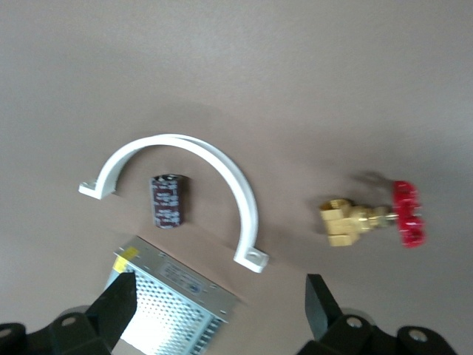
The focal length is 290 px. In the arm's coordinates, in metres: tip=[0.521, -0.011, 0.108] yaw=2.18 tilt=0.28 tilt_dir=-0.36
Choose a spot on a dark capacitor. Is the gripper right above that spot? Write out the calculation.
Dark capacitor: at (168, 200)
Spot straight below the gripper: (252, 223)
Error right in the picture: about -0.078 m
Error up in the picture: about 0.019 m
Picture right, in the arm's axes = (cos(yaw), sin(yaw)) = (cos(2.18), sin(2.18)) = (-0.572, 0.820)
Picture up, in the arm's axes = (-sin(yaw), cos(yaw)) = (-0.820, -0.572)
Move = error right * picture right + error up * picture up = -0.078 * (-0.572, 0.820) + 0.019 * (-0.820, -0.572) = (0.029, -0.075) m
New position = tip + move = (0.521, -0.011) + (0.029, -0.075) = (0.550, -0.086) m
Length of the move = sqrt(0.029^2 + (-0.075)^2) = 0.080 m
Lined up (within 0.02 m)? 0.080 >= 0.02, so no
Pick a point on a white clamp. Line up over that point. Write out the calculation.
White clamp: at (221, 158)
Spot straight below the gripper: (252, 223)
Error right in the picture: about -0.028 m
Error up in the picture: about 0.057 m
Picture right, in the arm's axes = (cos(yaw), sin(yaw)) = (cos(2.18), sin(2.18)) = (-0.572, 0.820)
Picture up, in the arm's axes = (-sin(yaw), cos(yaw)) = (-0.820, -0.572)
Move = error right * picture right + error up * picture up = -0.028 * (-0.572, 0.820) + 0.057 * (-0.820, -0.572) = (-0.031, -0.056) m
New position = tip + move = (0.521, -0.011) + (-0.031, -0.056) = (0.490, -0.067) m
Length of the move = sqrt((-0.031)^2 + (-0.056)^2) = 0.064 m
Lined up before moving (within 0.02 m)? 0.064 >= 0.02, so no
